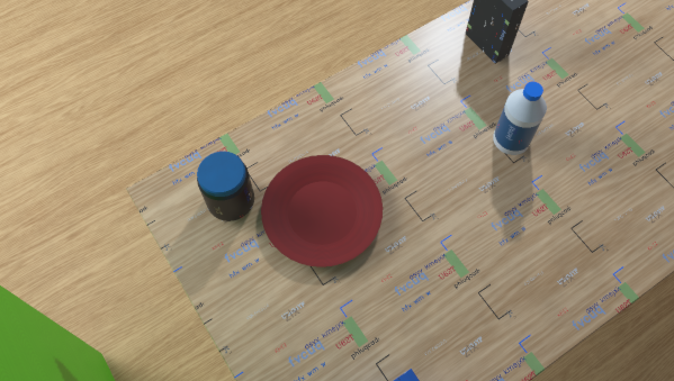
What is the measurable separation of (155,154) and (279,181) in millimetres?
939

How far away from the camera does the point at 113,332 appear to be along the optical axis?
179.8 cm

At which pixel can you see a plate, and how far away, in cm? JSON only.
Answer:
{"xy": [322, 210], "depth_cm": 118.2}

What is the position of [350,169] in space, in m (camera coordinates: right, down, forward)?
(0.024, -0.038, 1.201)

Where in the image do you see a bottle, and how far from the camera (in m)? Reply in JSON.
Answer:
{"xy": [520, 119], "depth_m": 1.126}

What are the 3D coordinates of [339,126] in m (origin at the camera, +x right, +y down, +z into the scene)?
(0.004, -0.119, 1.258)

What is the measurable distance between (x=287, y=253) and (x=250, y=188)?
4.91 inches

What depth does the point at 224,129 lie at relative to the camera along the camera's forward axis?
2053 mm

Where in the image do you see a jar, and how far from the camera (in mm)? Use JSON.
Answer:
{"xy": [225, 186], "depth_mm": 1083}

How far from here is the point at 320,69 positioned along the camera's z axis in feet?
7.038

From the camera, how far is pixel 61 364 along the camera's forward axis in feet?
4.402

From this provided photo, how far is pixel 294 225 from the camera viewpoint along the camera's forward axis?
1.171m

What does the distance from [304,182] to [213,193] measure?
0.184 meters

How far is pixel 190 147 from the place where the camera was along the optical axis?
2028 millimetres

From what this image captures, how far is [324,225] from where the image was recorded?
117.0 centimetres

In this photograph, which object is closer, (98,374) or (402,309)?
(402,309)

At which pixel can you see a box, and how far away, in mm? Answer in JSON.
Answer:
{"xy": [495, 16], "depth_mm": 1224}

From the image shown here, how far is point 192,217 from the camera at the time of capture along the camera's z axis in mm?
1183

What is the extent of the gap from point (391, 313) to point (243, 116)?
1.117 meters
